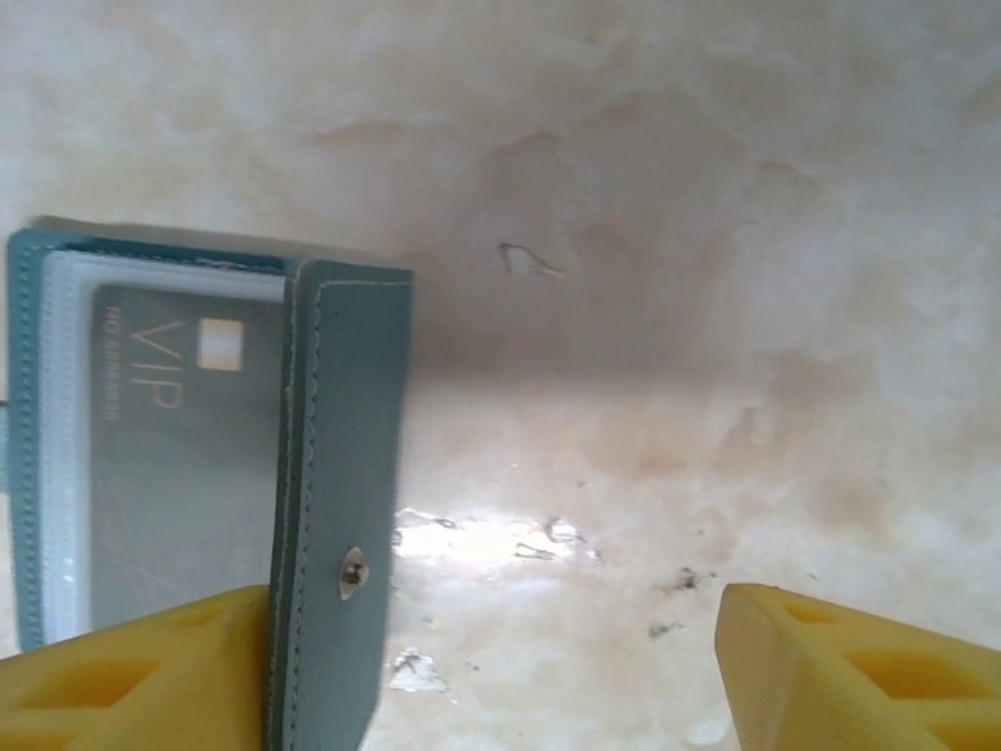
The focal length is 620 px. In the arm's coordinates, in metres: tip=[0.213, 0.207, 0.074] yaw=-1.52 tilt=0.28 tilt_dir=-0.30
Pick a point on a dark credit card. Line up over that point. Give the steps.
Dark credit card: pixel (185, 366)
Where the gripper would land: (475, 469)
Error right in the picture: about -0.066 m
Error up in the picture: about 0.030 m
Picture right, in the arm's axes = (cos(yaw), sin(yaw)) = (cos(-1.52), sin(-1.52)) = (0.051, -0.999)
Picture up, in the arm's axes = (-sin(yaw), cos(yaw)) = (0.999, 0.051)
Move = error right * picture right + error up * picture up = -0.066 * (0.051, -0.999) + 0.030 * (0.999, 0.051) = (0.027, 0.067) m
Goal = tip + move = (0.213, 0.207) + (0.027, 0.067) = (0.240, 0.274) m
Length of the move = sqrt(0.027^2 + 0.067^2) = 0.072 m
Lined up before the move (within 0.02 m)? 0.072 >= 0.02, so no
